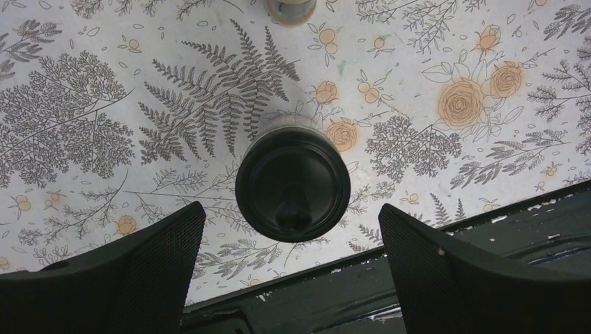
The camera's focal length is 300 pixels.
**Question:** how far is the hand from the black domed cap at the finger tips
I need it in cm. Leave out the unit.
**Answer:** 1.3

